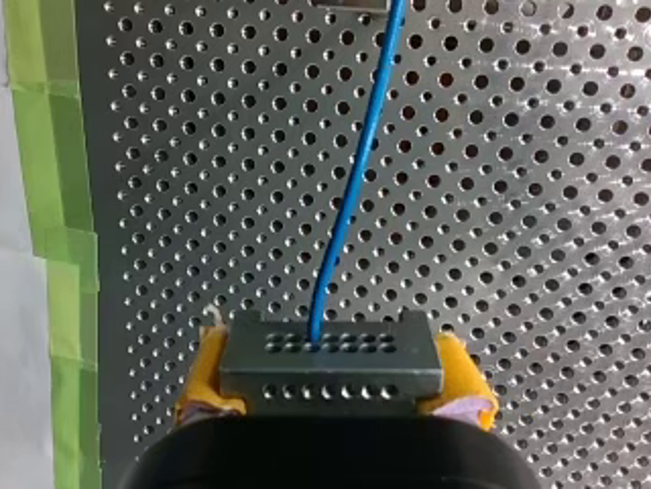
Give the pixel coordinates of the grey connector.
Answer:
[330,357]

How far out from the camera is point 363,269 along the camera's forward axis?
0.410 m

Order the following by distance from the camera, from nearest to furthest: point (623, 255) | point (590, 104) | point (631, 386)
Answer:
point (590, 104) → point (623, 255) → point (631, 386)

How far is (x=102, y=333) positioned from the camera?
46.3 centimetres

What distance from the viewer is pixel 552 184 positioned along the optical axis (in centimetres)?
37.0

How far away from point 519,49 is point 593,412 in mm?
241

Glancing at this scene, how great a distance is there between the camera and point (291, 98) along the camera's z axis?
1.253 feet

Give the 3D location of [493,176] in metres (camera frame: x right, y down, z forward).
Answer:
(0.102, -0.041, 0.375)

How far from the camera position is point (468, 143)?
1.218 ft

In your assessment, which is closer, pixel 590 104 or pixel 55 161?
pixel 590 104

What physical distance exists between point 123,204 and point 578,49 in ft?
0.995

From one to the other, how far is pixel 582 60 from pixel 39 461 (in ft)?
1.679

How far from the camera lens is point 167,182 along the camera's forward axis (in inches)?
16.33

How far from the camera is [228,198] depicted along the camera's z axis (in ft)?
1.346

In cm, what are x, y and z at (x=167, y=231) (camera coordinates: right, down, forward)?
(-11.0, -0.9, 42.6)

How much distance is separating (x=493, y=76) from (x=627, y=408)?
0.778ft

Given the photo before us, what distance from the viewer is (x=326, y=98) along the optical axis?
1.241ft
